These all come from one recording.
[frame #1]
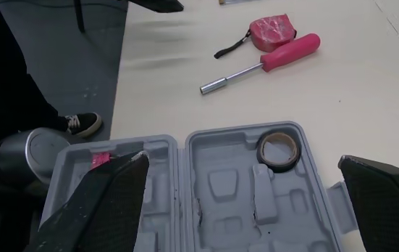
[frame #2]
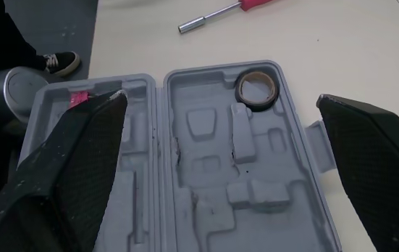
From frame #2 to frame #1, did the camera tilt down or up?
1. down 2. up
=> 2.
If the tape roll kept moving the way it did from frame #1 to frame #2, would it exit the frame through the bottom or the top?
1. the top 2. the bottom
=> 1.
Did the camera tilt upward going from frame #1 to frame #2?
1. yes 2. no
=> 2.
